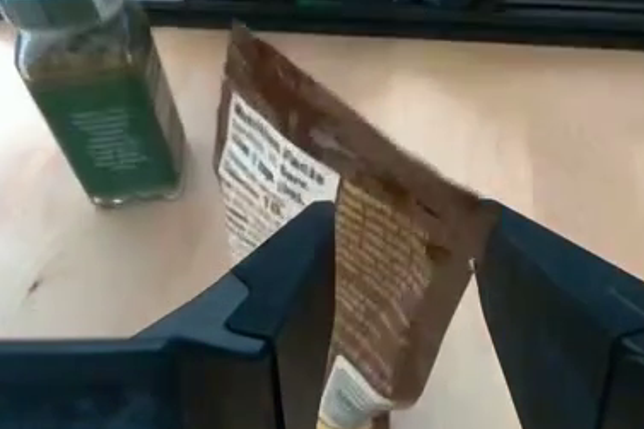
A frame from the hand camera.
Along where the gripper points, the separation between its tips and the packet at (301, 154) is 14 mm.
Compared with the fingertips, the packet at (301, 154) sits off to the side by 20 mm to the left.
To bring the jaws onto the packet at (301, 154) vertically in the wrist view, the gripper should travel 11 mm up.
